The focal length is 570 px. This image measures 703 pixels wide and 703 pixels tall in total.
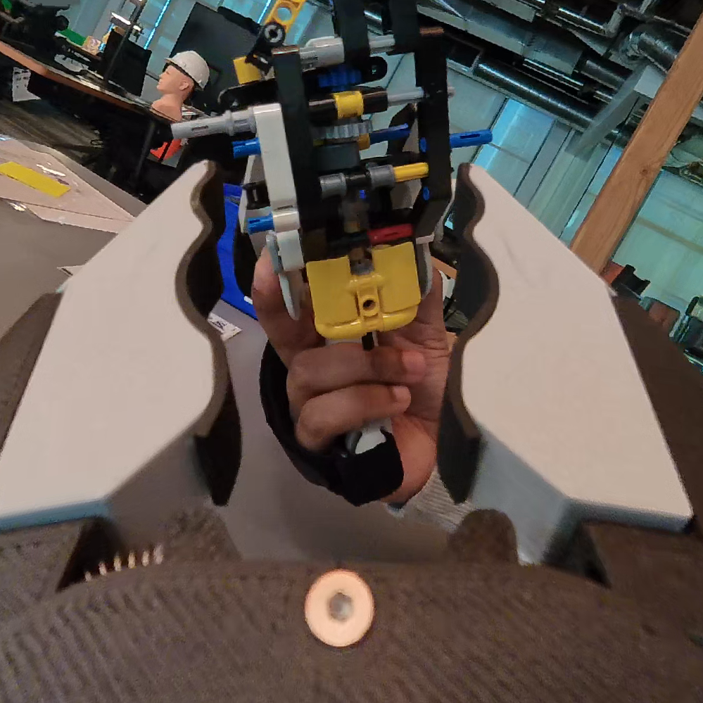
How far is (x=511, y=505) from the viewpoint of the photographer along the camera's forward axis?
75 mm

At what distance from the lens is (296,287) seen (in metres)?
0.23

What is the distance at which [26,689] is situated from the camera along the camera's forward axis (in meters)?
0.05

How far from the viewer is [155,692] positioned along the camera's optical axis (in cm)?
5.3

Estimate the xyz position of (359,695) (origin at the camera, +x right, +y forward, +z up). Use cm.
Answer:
(0.1, 5.3, -2.6)

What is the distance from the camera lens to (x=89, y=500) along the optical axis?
0.222 feet

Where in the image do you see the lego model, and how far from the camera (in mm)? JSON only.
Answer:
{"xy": [353, 168], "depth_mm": 173}

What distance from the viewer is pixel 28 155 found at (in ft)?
2.46

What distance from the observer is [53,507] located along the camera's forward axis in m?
0.07

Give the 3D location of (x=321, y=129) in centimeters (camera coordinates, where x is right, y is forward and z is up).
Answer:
(-0.9, 16.4, 7.0)

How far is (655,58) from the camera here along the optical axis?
3.53 m

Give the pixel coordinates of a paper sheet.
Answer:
(24, 176)
